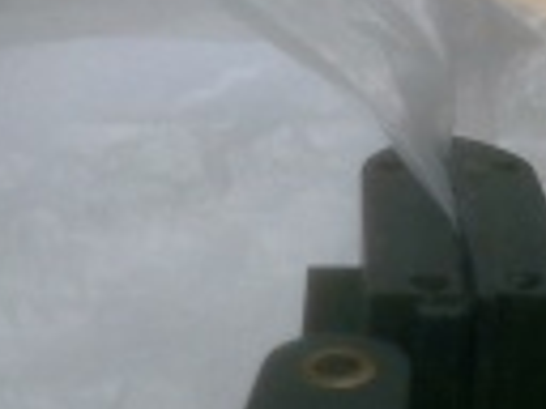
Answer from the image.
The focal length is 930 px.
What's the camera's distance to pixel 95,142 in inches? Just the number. 12.7
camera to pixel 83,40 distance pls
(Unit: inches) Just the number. 13.8
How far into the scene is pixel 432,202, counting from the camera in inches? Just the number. 3.8
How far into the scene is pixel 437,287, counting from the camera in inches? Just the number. 3.2
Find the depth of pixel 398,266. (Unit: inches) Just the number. 3.3
